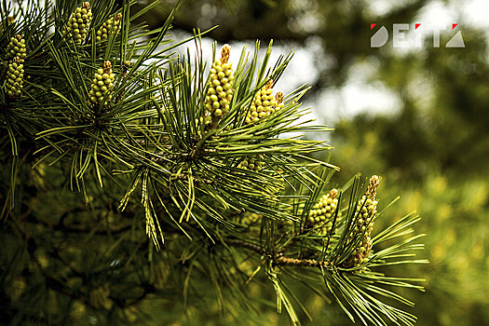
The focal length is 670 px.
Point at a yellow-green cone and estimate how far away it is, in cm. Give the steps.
Location: (363, 225)
Endpoints: (355, 266), (374, 175)
Size in pixels = sqrt((374 - 355)**2 + (266 - 175)**2) = 93 px
True size ~ 5.8 cm
Distance from the camera = focal length * true size / size in pixels = 670 * 5.8 / 93 = 41.8 cm
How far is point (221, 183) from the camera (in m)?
0.402
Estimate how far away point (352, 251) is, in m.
0.422
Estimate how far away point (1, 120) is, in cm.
41.5
